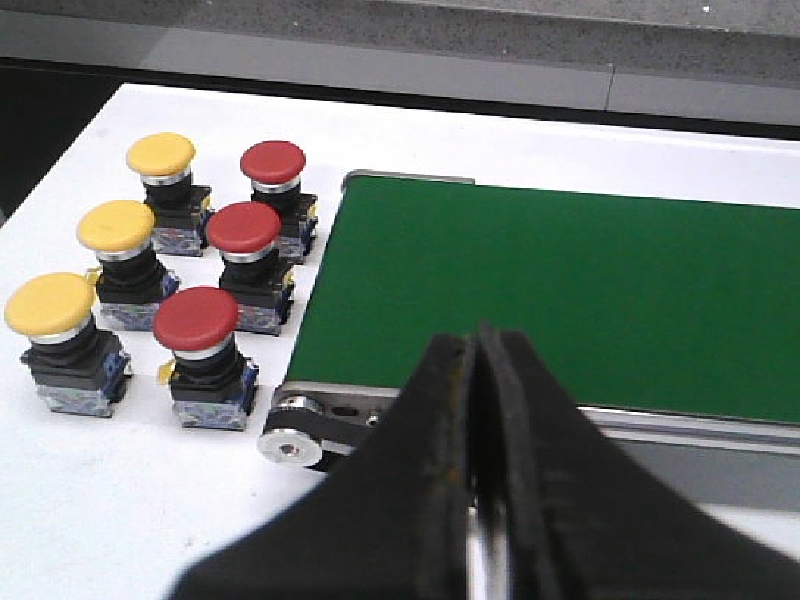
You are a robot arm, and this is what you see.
1. How far away does the red button @ x=197, y=316 sit from the point where this was shot, in centimetres?
34.1 cm
2. Judging by the image, how wide do you think the red button @ x=197, y=316 is, in centimetres?
3.7 cm
3. Tell me how far into the scene the green conveyor belt @ x=687, y=306 sits, measured from the camera. In centimetres, please.
36.6 cm
